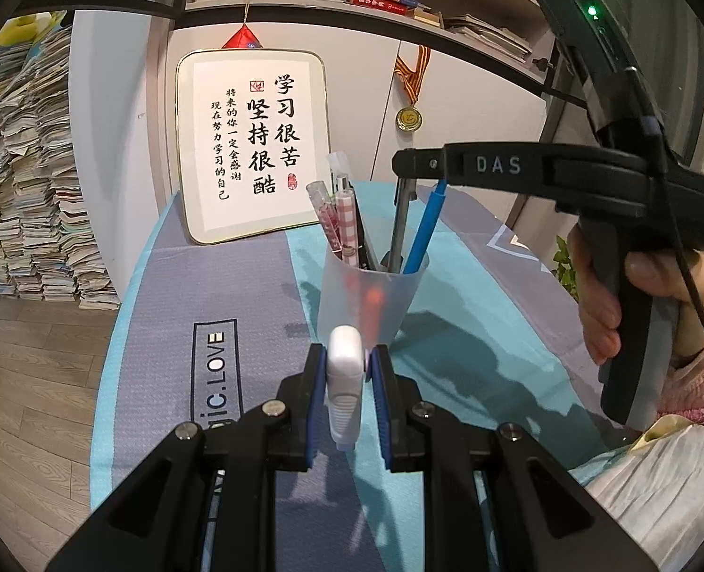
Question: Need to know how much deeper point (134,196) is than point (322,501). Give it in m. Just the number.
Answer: 0.377

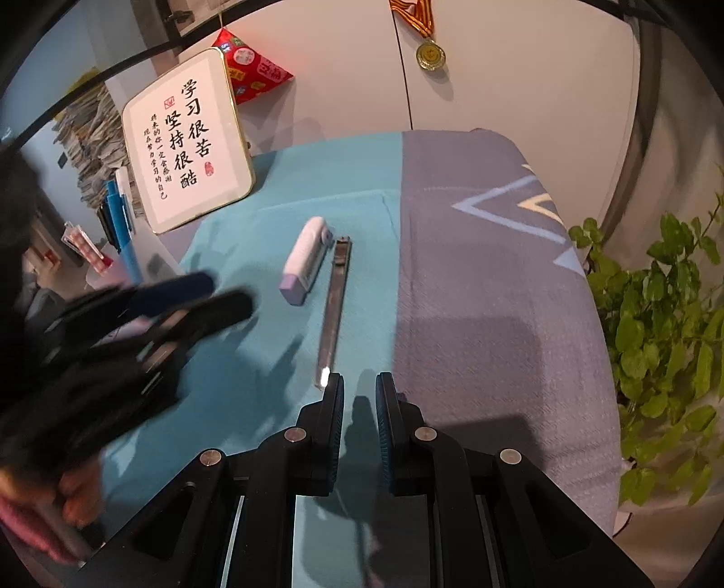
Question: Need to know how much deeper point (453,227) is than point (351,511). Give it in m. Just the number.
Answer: 0.101

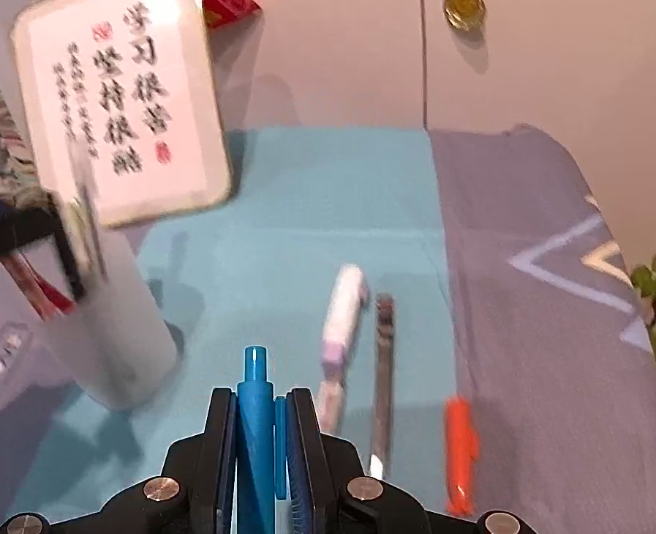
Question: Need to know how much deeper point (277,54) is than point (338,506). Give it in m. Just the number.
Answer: 0.557

